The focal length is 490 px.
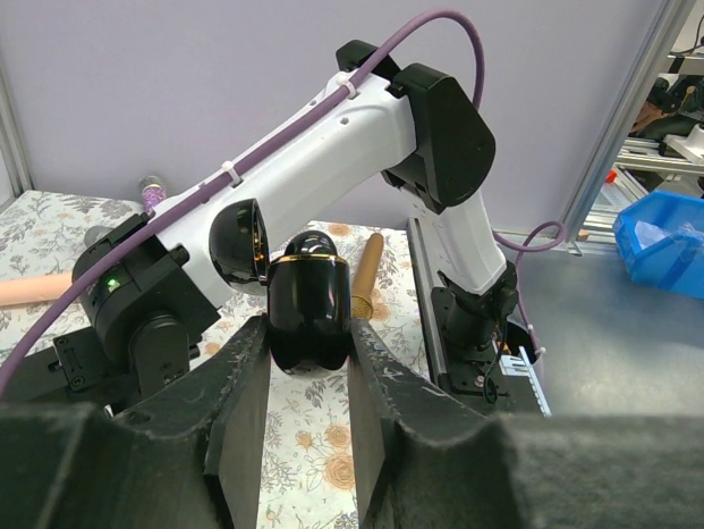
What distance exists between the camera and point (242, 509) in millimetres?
93

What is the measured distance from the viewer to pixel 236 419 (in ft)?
0.276

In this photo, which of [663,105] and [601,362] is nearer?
[601,362]

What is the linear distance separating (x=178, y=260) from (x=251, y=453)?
19.5cm

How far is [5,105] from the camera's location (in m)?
0.778

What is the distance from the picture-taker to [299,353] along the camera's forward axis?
121 mm

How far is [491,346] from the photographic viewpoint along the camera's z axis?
67.2 cm

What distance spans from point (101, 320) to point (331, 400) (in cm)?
35.8

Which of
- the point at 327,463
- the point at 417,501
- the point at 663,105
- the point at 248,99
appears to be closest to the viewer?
the point at 417,501

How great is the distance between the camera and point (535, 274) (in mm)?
849

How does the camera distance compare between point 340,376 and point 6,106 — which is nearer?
point 340,376

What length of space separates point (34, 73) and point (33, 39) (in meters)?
0.055

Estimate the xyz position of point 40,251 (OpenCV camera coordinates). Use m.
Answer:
(-0.486, -0.020, 0.721)

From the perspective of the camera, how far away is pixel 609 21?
2.421 ft

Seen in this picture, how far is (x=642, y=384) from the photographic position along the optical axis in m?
0.673

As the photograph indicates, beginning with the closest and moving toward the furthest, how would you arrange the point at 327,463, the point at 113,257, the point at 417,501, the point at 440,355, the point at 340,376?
the point at 417,501
the point at 113,257
the point at 327,463
the point at 340,376
the point at 440,355

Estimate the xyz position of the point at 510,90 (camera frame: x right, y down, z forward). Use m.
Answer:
(0.252, -0.278, 0.799)

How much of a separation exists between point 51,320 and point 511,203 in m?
0.815

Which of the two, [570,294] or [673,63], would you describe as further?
[673,63]

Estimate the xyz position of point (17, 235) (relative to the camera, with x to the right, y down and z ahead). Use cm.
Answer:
(-54.1, -4.7, 74.4)

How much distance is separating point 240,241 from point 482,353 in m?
0.580

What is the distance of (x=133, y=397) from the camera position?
0.302 metres

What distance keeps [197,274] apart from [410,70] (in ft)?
0.620
